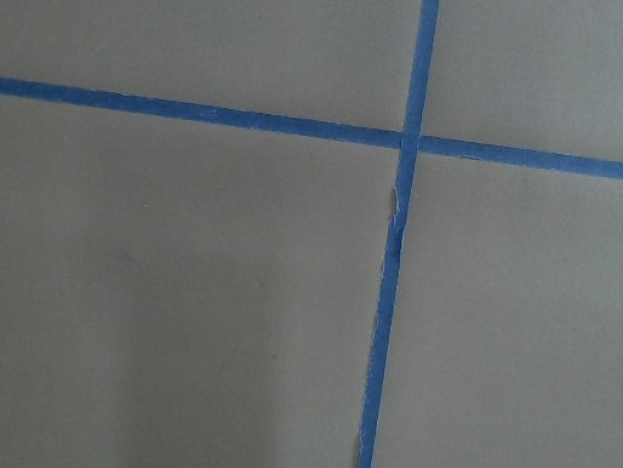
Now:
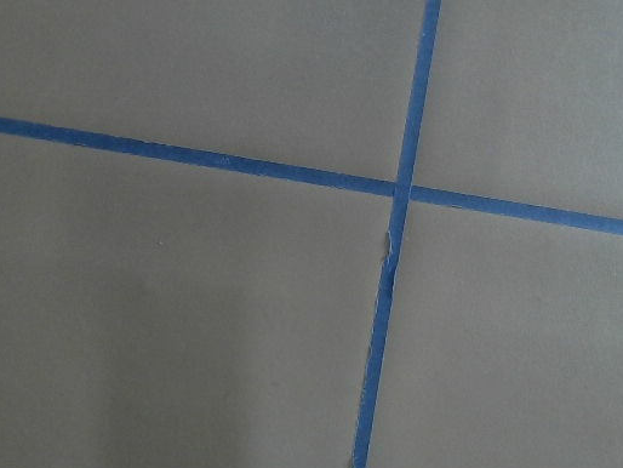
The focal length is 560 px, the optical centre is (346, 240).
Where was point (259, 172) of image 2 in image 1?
[250, 125]
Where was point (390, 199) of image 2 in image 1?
[397, 151]
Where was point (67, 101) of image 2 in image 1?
[38, 52]
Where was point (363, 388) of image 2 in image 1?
[369, 360]
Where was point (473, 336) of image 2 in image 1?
[491, 302]
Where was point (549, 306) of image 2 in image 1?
[578, 267]
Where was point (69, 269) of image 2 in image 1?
[51, 237]
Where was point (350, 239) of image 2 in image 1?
[353, 197]
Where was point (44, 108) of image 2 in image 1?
[14, 61]
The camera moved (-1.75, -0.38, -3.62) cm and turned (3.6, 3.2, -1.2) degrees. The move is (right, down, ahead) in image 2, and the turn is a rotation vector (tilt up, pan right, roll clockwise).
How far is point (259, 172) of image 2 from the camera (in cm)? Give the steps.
In image 1: (250, 125)
Lens distortion: small
Corrected for the turn = (250, 125) rotated by (-3.6, -3.2, 1.2) degrees = (221, 158)
Shift in x = 221 - 259 = -38 px
Pixels from centre = 221 - 346 = -125 px
Depth = (focal length · move right - pixels from centre · move ahead) / shift = (560 · (-1.75) - (-125) · (-3.62)) / (-38) = (-980 - 452.5) / (-38) = -1432.5 / (-38) = 37.7 cm
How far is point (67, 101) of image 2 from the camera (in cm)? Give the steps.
In image 1: (38, 52)
Lens distortion: small
Corrected for the turn = (38, 52) rotated by (-3.6, -3.2, 1.2) degrees = (6, 78)
Shift in x = 6 - 67 = -61 px
Pixels from centre = 6 - 346 = -340 px
Depth = (focal length · move right - pixels from centre · move ahead) / shift = (560 · (-1.75) - (-340) · (-3.62)) / (-61) = (-980 - 1230.8) / (-61) = -2210.8 / (-61) = 36.2 cm
